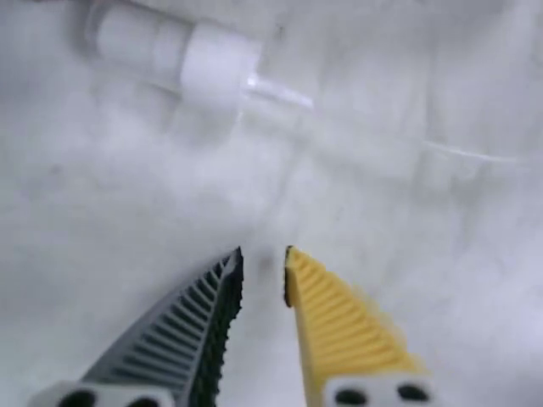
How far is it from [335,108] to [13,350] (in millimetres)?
141

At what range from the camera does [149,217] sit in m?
0.139

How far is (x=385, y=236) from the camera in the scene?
155 mm

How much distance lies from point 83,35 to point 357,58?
0.083 metres

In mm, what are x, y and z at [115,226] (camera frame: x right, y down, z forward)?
(-56, 8, 138)

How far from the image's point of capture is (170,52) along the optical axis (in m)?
0.106

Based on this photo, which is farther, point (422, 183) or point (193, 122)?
point (422, 183)

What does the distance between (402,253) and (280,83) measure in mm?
86

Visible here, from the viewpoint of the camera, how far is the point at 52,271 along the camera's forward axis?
13.7cm

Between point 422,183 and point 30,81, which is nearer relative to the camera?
point 30,81

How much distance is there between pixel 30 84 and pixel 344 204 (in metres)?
0.107

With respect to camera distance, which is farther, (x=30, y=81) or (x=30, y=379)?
(x=30, y=379)

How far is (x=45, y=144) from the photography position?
12.9cm

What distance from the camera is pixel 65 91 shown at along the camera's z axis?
123 millimetres

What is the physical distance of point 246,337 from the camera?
14.0 cm

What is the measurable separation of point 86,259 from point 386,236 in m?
0.115

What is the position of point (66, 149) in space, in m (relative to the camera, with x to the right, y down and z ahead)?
(-0.070, -0.019, 0.131)

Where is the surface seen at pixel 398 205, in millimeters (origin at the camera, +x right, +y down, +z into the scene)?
(50, 0, 153)

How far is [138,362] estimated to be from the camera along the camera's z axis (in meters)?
0.097

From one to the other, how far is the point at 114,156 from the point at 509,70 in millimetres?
139

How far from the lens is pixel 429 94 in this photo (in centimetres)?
13.0
